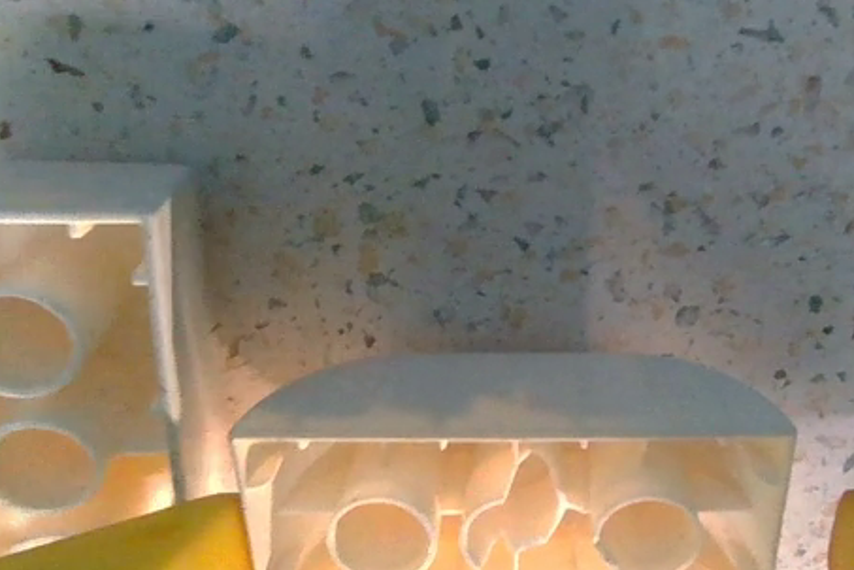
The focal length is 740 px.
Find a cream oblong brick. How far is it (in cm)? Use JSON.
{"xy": [434, 495], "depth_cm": 9.0}
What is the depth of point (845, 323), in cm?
10.4
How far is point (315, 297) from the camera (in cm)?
10.2
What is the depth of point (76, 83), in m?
0.091
